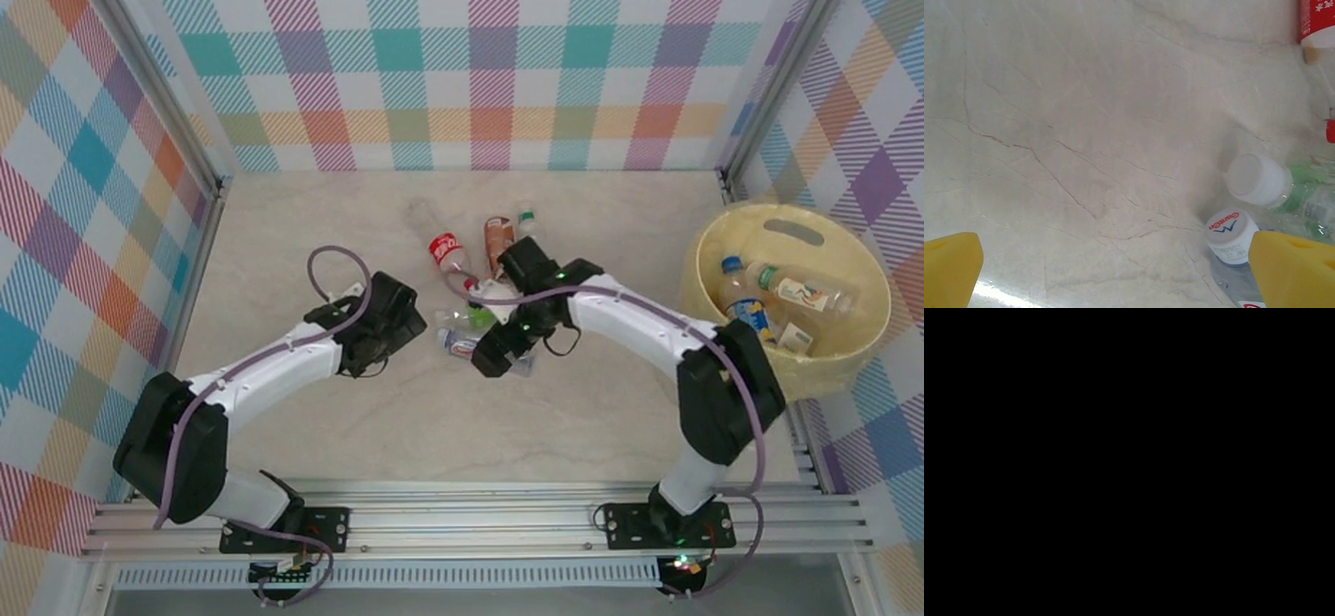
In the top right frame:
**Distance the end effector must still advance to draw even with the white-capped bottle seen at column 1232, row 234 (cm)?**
Roughly 5.2 centimeters.

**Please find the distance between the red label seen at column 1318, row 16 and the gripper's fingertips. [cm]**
Looks like 22.1 centimeters.

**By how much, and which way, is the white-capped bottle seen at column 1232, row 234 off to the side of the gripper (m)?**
Should be 0.071 meters right.

